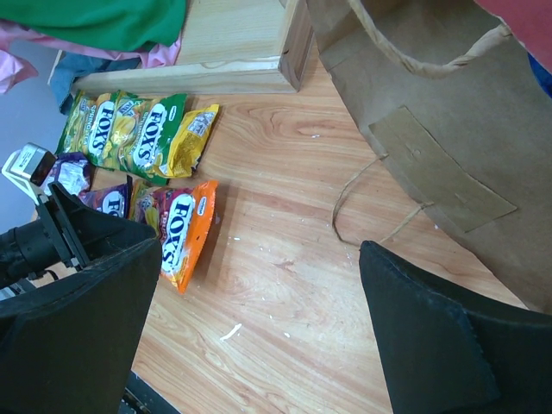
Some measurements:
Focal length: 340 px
Which is closest to the camera between the surface at (362, 155) and the surface at (28, 59)?
Answer: the surface at (362, 155)
I'm checking: the surface at (166, 288) further than 20 cm from the camera?
Answer: yes
How far apart are the surface at (166, 288) and the surface at (28, 59) in real space, point to point? No need to be exact.
Answer: ~59 cm
need distance the surface at (72, 263) to the surface at (71, 348)
No need to be exact.
Answer: ~32 cm
